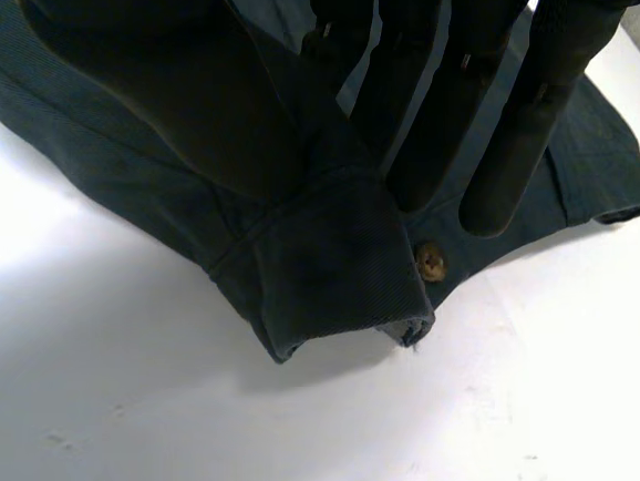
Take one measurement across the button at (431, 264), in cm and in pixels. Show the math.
Actual span ≈ 2.0 cm
Endpoints: (424, 244), (437, 281)
Apparent span = √((437 - 424)² + (281 - 244)²) = 39 px
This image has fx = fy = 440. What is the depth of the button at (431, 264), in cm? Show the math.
Distance from the camera = focal length × actual span / apparent span = 440 × 2.0 / 39 = 22.6 cm
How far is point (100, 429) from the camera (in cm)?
12.8
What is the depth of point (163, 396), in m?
0.14
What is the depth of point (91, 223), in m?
0.15
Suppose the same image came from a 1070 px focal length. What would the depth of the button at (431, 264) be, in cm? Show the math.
Distance from the camera = focal length × actual span / apparent span = 1070 × 2.0 / 39 = 54.9 cm
